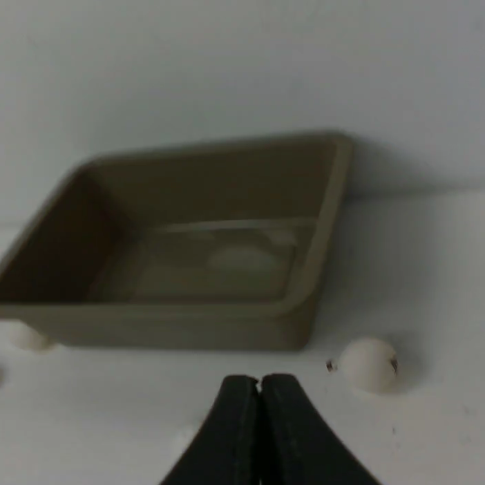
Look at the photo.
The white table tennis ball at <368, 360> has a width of 1.6 in.
